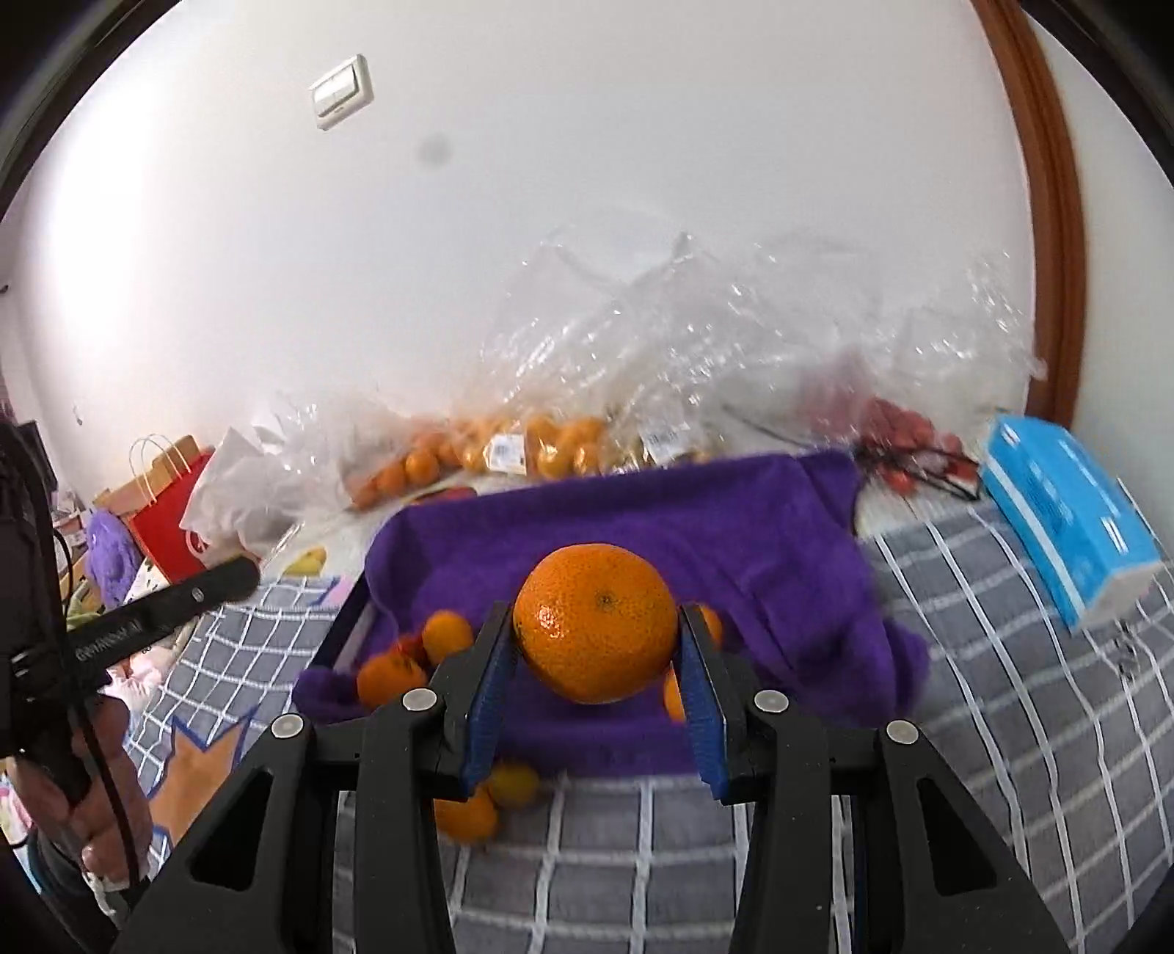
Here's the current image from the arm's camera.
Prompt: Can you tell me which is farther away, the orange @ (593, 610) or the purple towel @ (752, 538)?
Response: purple towel

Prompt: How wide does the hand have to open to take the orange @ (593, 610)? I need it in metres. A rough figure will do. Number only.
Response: 0.04

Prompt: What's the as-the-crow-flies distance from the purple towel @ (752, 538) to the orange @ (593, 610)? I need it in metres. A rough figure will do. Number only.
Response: 0.22

